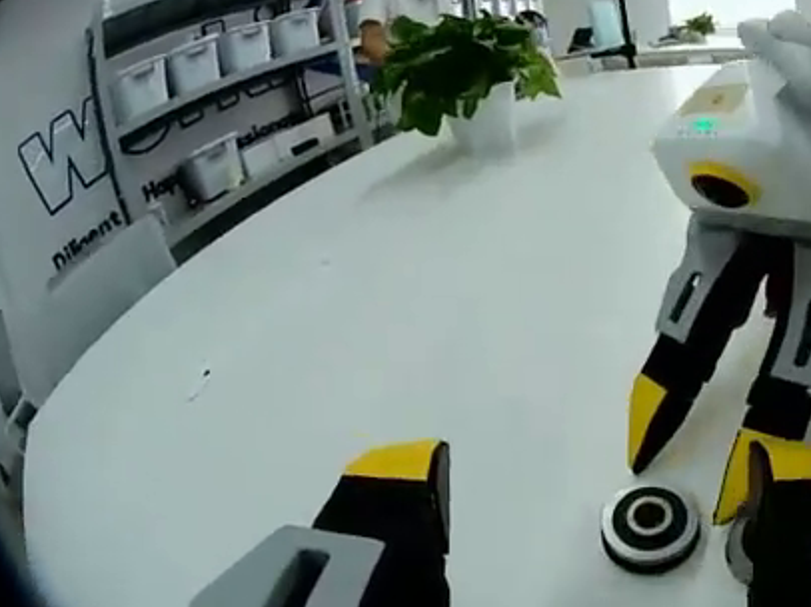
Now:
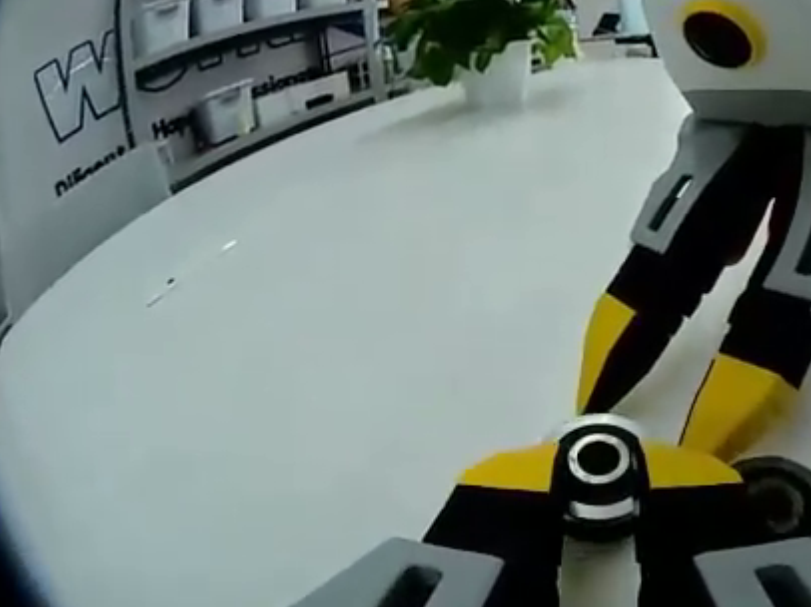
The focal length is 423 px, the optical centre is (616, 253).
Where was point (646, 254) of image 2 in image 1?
[670, 342]
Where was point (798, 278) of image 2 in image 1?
[795, 368]
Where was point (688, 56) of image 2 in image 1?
[695, 196]
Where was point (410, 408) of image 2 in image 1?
[485, 485]
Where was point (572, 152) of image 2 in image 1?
[572, 202]
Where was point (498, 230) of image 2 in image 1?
[521, 301]
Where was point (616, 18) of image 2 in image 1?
[589, 33]
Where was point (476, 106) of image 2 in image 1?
[467, 150]
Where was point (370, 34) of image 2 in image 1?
[347, 74]
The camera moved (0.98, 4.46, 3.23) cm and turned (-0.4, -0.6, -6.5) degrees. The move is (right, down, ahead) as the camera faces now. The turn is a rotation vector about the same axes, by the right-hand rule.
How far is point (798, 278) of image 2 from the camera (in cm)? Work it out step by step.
Same point in image 1: (795, 368)
Lens distortion: too large to triangulate
Depth by eye ≈ 11.7 cm
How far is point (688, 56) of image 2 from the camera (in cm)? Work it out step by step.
Same point in image 1: (695, 196)
Lens distortion: too large to triangulate
Depth by eye ≈ 12.8 cm
